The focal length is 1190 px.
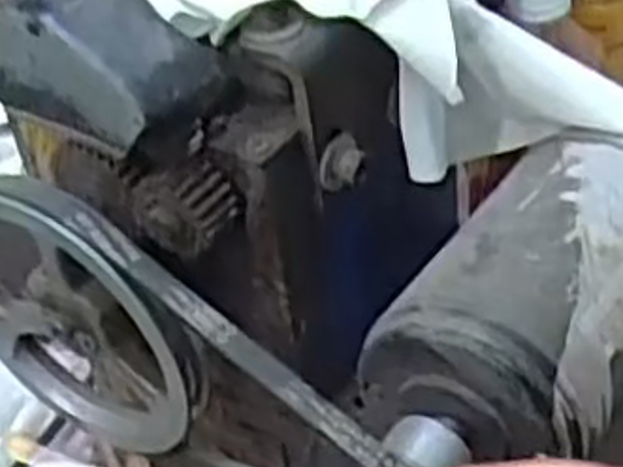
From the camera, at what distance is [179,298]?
39.2 cm

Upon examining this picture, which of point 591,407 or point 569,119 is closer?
point 591,407

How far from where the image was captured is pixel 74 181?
44.6 cm

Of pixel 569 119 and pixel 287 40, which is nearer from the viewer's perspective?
pixel 287 40

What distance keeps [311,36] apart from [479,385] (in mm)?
133

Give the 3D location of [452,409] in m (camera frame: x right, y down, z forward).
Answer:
(0.049, 0.061, 0.407)

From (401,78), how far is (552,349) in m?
0.114

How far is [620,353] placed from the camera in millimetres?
413

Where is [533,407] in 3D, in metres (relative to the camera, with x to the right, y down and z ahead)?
(0.073, 0.057, 0.386)

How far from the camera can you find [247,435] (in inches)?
20.14

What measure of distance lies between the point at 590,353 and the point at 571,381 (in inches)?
0.57

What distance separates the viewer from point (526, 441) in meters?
0.399

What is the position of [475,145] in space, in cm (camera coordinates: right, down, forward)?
(6.9, -3.7, 50.7)

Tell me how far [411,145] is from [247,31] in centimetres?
8.2

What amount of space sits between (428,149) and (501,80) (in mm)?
42

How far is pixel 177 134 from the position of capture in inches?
16.21

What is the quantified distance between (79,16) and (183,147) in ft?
0.184

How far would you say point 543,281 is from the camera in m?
0.405

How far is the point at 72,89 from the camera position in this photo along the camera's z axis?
1.290 feet

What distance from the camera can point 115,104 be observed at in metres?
0.384

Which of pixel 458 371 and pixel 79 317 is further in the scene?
pixel 79 317
